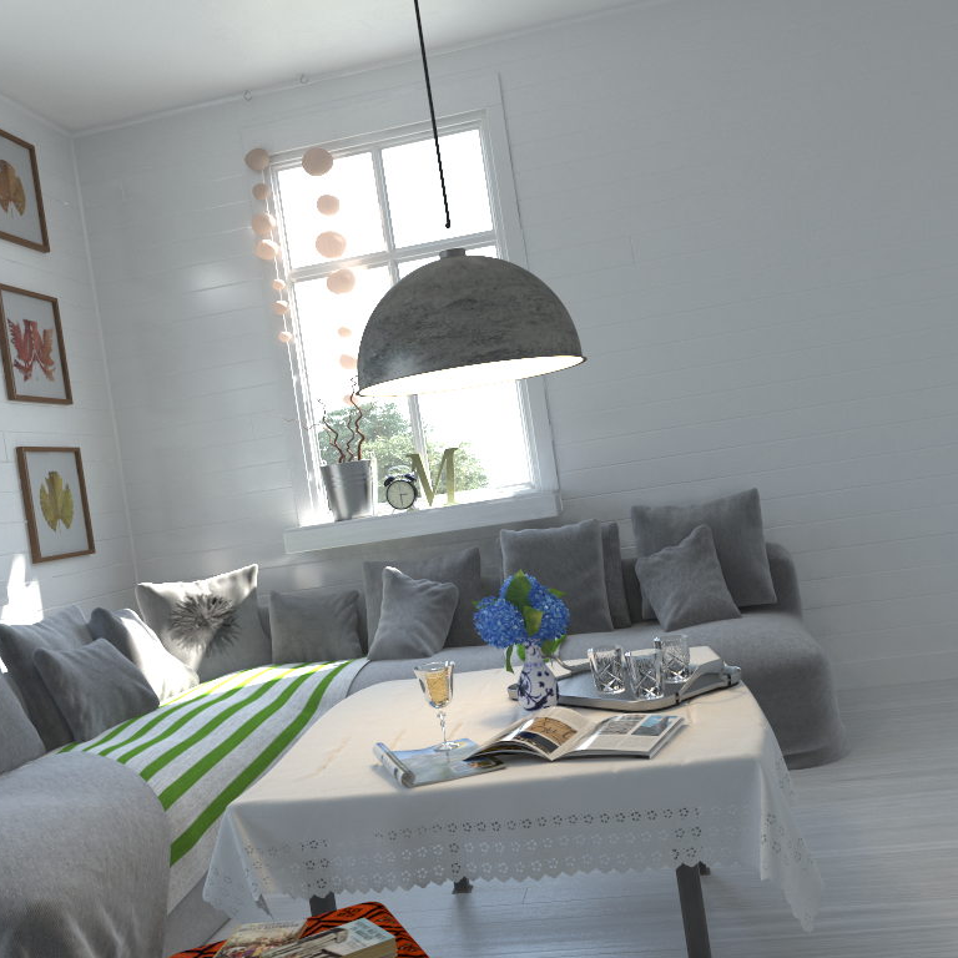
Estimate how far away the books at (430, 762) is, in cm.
244.1
